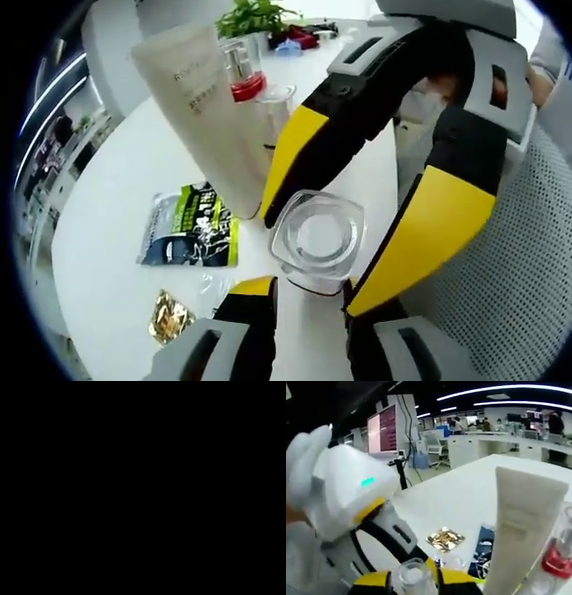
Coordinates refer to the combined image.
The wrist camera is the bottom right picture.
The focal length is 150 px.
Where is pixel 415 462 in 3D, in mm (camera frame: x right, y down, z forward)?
(-346, -668, 3686)

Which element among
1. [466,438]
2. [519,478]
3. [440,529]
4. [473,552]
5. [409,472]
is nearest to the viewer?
[519,478]

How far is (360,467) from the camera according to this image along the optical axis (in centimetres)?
8.1

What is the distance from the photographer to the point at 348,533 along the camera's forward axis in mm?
112

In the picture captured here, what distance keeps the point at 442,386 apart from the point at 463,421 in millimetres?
1619

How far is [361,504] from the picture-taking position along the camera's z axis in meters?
0.075

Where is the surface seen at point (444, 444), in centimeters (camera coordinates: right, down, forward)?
(37.0, -103.1, 335.6)

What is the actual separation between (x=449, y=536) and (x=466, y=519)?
0.075m

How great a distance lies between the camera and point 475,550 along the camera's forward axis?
257 mm

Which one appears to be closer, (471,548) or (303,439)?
(303,439)

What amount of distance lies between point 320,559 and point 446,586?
1.183 feet

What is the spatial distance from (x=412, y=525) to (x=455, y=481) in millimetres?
311

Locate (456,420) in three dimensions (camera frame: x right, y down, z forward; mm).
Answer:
(1029, -2452, 4821)

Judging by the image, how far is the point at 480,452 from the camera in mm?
2566

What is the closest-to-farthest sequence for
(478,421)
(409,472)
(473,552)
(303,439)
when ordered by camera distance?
(303,439), (473,552), (409,472), (478,421)

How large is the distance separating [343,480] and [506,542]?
0.132 meters

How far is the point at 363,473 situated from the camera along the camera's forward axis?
0.080 metres

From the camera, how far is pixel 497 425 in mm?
4477

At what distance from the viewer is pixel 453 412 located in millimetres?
5059

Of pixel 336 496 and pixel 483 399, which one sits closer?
pixel 336 496

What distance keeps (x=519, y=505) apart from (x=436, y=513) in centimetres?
31.6

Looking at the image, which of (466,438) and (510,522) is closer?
(510,522)

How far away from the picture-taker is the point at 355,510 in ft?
0.240
